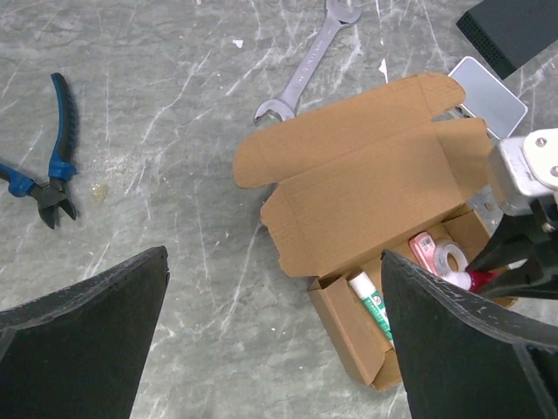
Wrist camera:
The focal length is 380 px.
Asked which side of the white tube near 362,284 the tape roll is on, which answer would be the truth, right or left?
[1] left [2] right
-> 2
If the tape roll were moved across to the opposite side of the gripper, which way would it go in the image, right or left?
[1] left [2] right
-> 1
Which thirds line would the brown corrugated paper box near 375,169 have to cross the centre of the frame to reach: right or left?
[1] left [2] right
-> 1
